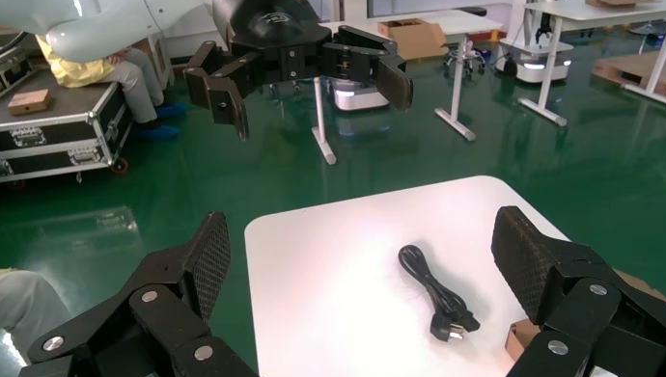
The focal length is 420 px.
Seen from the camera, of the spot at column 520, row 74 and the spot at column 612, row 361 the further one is the spot at column 520, row 74.
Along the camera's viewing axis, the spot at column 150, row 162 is 2.70 m out.
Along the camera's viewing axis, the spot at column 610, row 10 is 2.54 m out.
